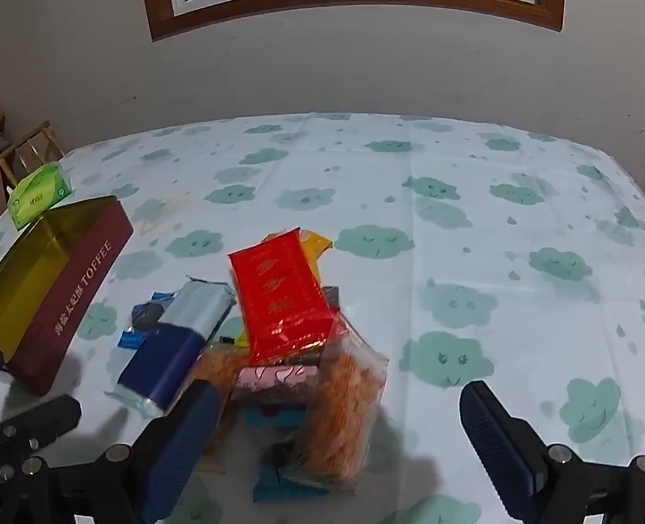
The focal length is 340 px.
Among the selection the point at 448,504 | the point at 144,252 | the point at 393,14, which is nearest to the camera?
the point at 448,504

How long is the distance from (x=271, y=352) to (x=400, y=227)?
187mm

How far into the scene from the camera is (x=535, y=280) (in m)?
0.259

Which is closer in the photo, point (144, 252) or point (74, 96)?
point (144, 252)

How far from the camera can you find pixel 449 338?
230mm

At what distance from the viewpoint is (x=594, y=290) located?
24.2 cm

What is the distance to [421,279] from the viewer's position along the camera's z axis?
273 millimetres

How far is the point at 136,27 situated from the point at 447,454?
1.656 meters

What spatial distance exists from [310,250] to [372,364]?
114 millimetres

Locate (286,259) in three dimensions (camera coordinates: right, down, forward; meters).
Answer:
(-0.026, -0.002, 0.245)

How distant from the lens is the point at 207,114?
4.179 feet

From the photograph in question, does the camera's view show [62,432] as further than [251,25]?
No

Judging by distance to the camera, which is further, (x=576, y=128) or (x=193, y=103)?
(x=193, y=103)

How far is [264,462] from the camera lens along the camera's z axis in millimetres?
174

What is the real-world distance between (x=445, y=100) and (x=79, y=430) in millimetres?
1288

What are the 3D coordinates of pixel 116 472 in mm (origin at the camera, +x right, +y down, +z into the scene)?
(-50, 48, 58)

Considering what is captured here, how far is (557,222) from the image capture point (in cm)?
31.5

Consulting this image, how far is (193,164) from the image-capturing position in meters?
0.481

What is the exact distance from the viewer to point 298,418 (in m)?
0.174

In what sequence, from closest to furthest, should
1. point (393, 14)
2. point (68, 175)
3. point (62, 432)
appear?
point (62, 432) → point (68, 175) → point (393, 14)

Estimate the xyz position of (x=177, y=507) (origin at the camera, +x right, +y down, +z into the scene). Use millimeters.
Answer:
(-92, 148, 155)

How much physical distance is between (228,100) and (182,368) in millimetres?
1273

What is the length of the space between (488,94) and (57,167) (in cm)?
127.6
